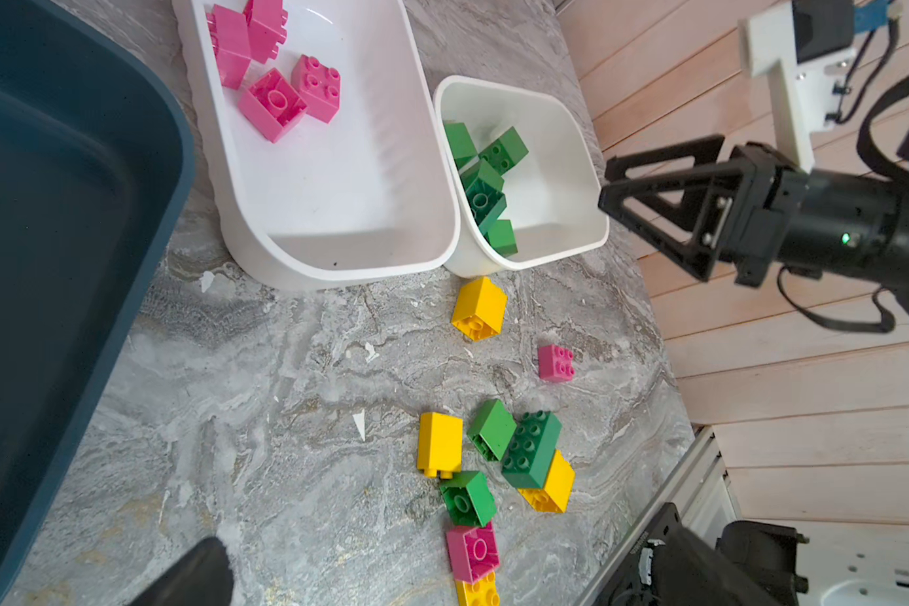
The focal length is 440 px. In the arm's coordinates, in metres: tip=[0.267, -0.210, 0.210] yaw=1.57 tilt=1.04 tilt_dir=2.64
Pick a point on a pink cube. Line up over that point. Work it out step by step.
Pink cube: pixel (315, 78)
Going straight down, the gripper lands at: (203, 526)
Offset right in the picture ≈ 0.014 m
Offset up in the picture ≈ 0.280 m
Picture right, in the arm's axes = (cos(yaw), sin(yaw)) = (cos(1.57), sin(1.57)) = (0.001, 1.000)
Picture up, in the arm's axes = (-sin(yaw), cos(yaw)) = (-1.000, 0.001)
Move = offset right × picture right + offset up × picture up = 0.014 × (0.001, 1.000) + 0.280 × (-1.000, 0.001) = (-0.280, 0.014) m
Target = tip + move = (0.267, -0.210) + (-0.280, 0.014) = (-0.013, -0.196) m
Length of the move = √((-0.280)² + 0.014²) = 0.280 m
Lined up before the move (within 0.02 m)? 0.280 ≥ 0.02, so no
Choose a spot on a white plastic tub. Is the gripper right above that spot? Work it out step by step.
White plastic tub: pixel (336, 201)
Going straight down, the gripper lands at: (203, 526)
Offset right in the picture ≈ 0.052 m
Offset up in the picture ≈ 0.210 m
Picture right, in the arm's axes = (cos(yaw), sin(yaw)) = (cos(1.57), sin(1.57)) = (0.001, 1.000)
Picture up, in the arm's axes = (-sin(yaw), cos(yaw)) = (-1.000, 0.001)
Move = offset right × picture right + offset up × picture up = 0.052 × (0.001, 1.000) + 0.210 × (-1.000, 0.001) = (-0.210, 0.052) m
Target = tip + move = (0.267, -0.210) + (-0.210, 0.052) = (0.057, -0.158) m
Length of the move = √((-0.210)² + 0.052²) = 0.216 m
Lined up (within 0.02 m)? 0.216 ≥ 0.02, so no
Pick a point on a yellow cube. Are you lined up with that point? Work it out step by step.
Yellow cube: pixel (480, 300)
Going straight down, the gripper lands at: (203, 526)
Offset right in the picture ≈ 0.180 m
Offset up in the picture ≈ 0.159 m
Picture right, in the arm's axes = (cos(yaw), sin(yaw)) = (cos(1.57), sin(1.57)) = (0.001, 1.000)
Picture up, in the arm's axes = (-sin(yaw), cos(yaw)) = (-1.000, 0.001)
Move = offset right × picture right + offset up × picture up = 0.180 × (0.001, 1.000) + 0.159 × (-1.000, 0.001) = (-0.159, 0.180) m
Target = tip + move = (0.267, -0.210) + (-0.159, 0.180) = (0.108, -0.030) m
Length of the move = √((-0.159)² + 0.180²) = 0.240 m
Lined up (within 0.02 m)? 0.240 ≥ 0.02, so no
